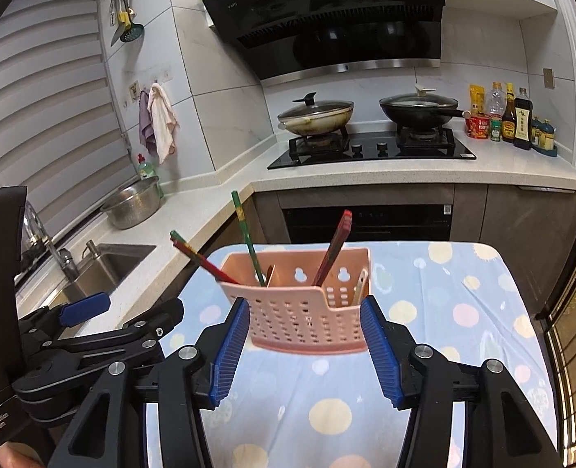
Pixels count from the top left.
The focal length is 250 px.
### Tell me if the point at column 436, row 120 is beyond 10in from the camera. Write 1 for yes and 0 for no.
1

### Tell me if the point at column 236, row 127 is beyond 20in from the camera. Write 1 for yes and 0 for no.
1

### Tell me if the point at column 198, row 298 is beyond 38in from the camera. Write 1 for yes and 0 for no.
0

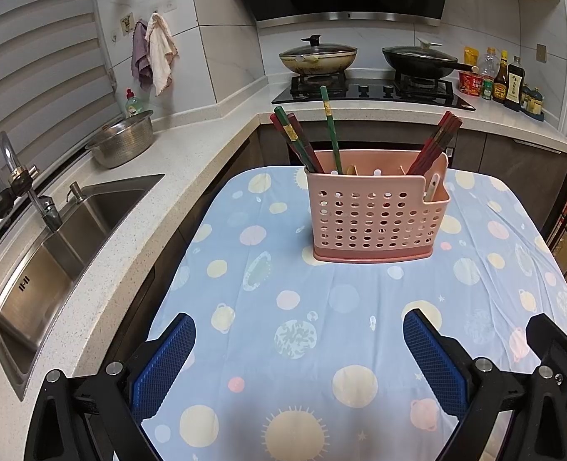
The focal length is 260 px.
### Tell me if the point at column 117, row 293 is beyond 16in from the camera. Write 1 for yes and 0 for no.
0

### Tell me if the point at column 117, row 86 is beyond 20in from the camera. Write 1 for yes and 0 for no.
1

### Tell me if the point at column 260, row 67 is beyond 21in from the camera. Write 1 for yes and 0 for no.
1

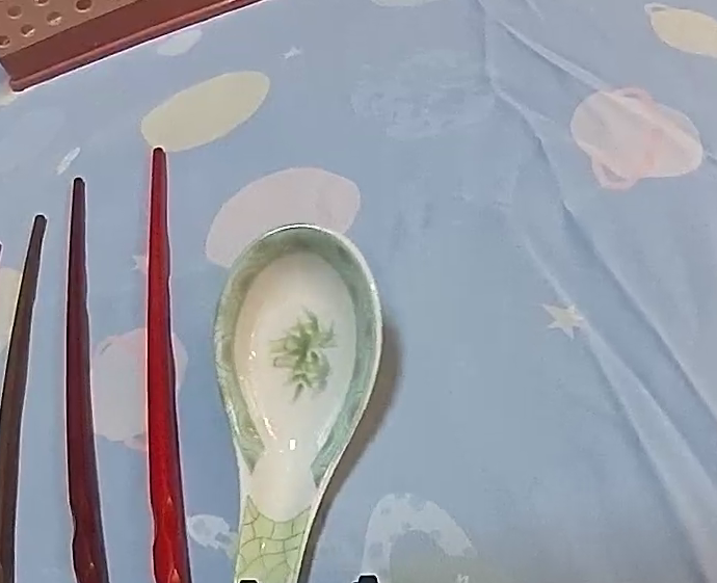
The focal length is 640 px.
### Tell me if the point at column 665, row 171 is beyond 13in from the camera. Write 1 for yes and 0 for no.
0

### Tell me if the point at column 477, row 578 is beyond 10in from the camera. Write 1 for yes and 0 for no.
0

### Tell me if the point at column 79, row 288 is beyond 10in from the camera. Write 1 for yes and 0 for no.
0

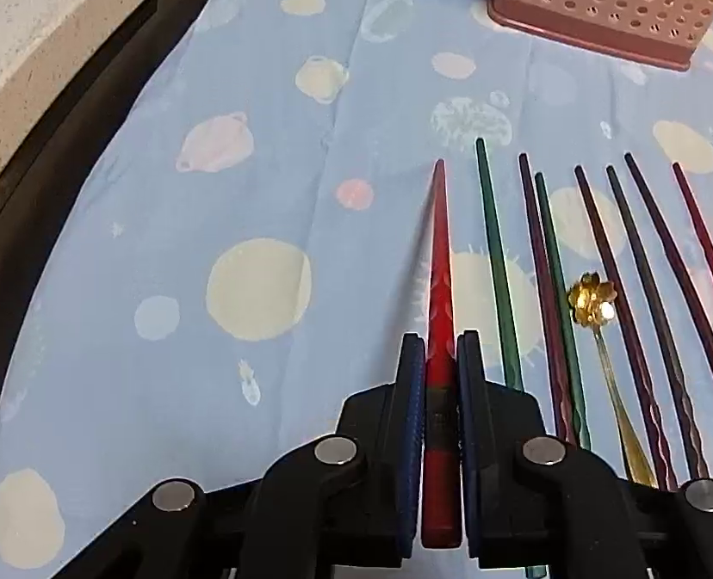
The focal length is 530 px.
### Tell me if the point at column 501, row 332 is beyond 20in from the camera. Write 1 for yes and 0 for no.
0

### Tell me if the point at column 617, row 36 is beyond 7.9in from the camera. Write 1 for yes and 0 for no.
1

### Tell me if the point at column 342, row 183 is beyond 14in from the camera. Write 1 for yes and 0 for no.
0

